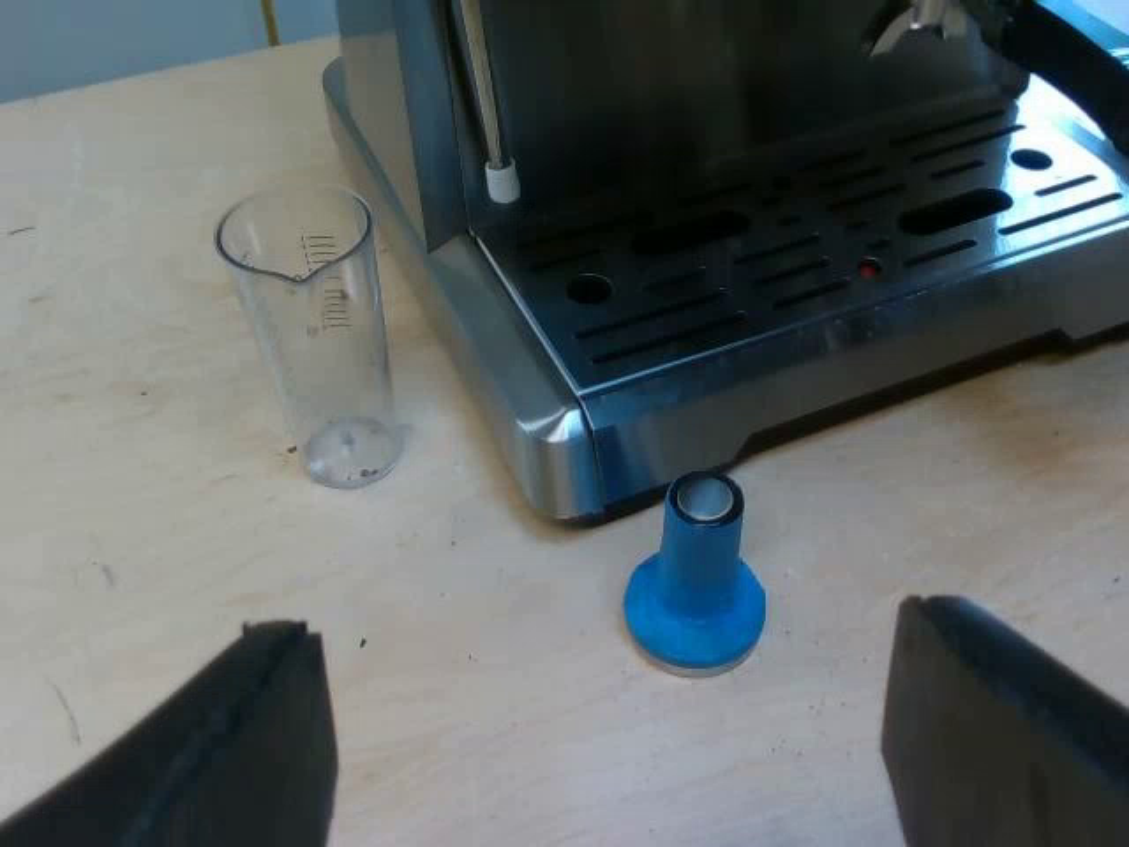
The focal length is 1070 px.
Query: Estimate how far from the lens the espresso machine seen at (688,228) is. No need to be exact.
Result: About 18 inches
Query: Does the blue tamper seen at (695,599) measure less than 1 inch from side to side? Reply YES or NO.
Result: NO
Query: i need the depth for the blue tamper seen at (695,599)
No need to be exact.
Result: About 14 inches
